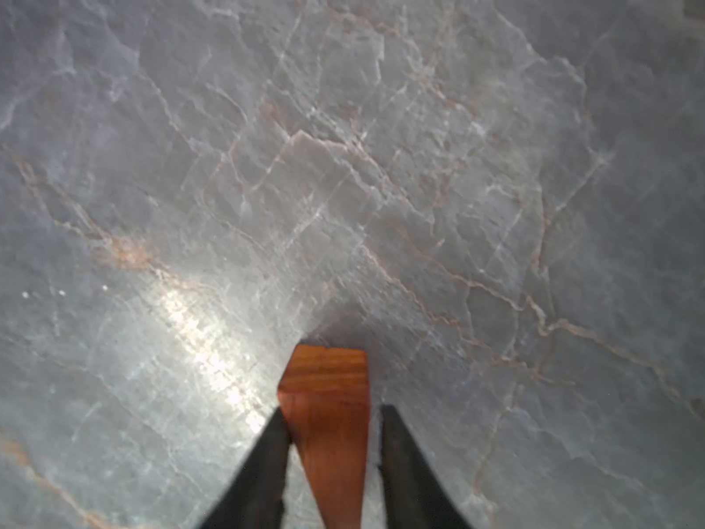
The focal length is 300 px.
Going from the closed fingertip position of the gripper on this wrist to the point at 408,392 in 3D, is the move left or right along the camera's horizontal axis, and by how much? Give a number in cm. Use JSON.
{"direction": "right", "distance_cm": 2.7}

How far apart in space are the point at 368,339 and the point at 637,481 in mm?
105

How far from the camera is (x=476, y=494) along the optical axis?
0.114 metres

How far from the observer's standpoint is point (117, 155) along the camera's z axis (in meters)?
0.096

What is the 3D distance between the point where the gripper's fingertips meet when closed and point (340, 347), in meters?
0.024

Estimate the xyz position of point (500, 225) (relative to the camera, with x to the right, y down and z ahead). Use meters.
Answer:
(0.047, -0.012, 0.100)

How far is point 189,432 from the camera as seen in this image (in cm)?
11.1

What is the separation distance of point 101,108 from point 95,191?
27 millimetres

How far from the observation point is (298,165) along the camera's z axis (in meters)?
0.097

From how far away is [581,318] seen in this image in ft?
0.343

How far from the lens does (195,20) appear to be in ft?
0.296

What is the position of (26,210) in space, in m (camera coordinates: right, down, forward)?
(-0.120, -0.018, 0.099)

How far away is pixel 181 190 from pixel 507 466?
0.147m

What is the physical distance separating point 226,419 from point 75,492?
0.075 meters

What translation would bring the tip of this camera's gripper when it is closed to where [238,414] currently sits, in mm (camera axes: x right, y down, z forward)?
(-36, 4, 14)

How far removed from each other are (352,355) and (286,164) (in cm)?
6.4

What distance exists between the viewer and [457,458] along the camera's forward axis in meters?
0.112

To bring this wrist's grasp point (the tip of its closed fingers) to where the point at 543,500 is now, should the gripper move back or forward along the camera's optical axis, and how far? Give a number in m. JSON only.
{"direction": "forward", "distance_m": 0.019}

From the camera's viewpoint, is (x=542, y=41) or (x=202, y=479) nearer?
(x=542, y=41)

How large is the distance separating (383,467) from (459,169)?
90 mm

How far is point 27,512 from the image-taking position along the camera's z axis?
0.383 feet

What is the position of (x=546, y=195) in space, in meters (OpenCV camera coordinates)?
(0.061, -0.020, 0.099)

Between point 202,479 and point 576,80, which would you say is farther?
point 202,479

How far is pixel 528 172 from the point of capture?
0.098 meters
